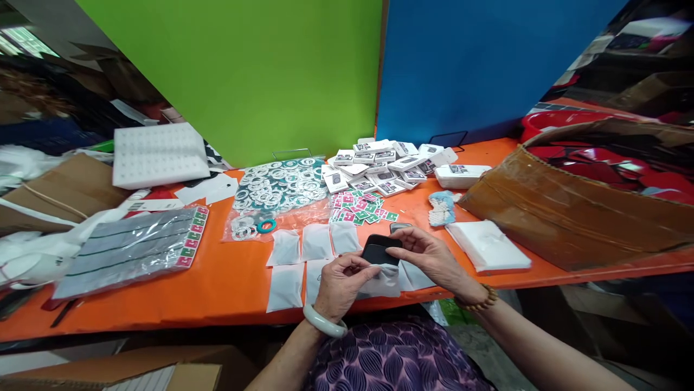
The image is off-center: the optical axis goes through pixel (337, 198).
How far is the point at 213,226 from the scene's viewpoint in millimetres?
534

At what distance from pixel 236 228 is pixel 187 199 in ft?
1.045

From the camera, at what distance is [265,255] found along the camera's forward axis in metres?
0.440

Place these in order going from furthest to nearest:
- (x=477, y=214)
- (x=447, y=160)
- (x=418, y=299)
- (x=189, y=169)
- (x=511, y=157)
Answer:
1. (x=189, y=169)
2. (x=447, y=160)
3. (x=477, y=214)
4. (x=418, y=299)
5. (x=511, y=157)

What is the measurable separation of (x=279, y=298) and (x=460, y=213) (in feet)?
1.717

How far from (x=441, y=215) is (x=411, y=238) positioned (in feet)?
0.780

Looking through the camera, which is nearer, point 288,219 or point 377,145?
point 288,219

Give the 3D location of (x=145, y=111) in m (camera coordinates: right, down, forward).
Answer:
(-1.799, -1.076, 1.615)

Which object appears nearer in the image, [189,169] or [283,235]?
[283,235]

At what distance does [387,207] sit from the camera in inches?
20.24

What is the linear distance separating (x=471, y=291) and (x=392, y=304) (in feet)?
0.659

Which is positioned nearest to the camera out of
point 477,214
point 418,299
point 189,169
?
point 418,299

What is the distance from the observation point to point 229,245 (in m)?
0.472

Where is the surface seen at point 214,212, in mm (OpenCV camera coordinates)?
(-416, 64, 583)

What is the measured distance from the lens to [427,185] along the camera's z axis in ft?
1.871

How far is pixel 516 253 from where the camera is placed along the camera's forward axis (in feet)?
1.147

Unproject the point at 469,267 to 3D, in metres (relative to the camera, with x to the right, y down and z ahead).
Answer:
(0.286, 0.198, 0.372)

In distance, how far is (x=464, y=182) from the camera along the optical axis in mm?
506

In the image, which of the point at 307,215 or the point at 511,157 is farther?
the point at 307,215

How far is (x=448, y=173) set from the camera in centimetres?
51.4

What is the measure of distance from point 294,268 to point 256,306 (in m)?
0.112

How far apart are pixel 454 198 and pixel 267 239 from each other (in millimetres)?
557

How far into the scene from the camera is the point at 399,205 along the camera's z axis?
514 millimetres
